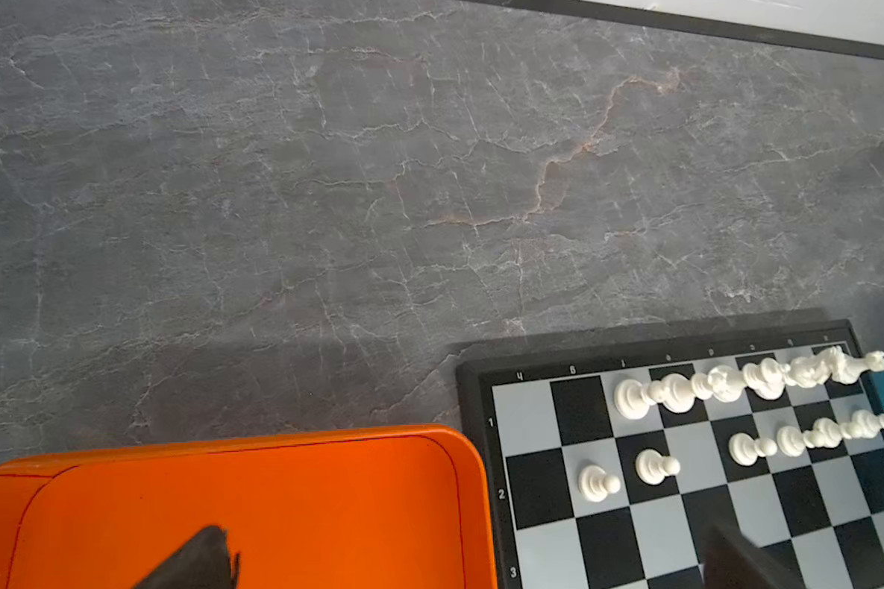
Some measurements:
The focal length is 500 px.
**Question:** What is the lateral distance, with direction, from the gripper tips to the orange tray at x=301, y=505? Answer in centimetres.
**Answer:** left by 7.6

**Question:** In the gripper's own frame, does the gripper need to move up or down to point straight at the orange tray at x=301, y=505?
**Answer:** down

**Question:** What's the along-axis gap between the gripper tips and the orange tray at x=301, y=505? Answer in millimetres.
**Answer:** 98

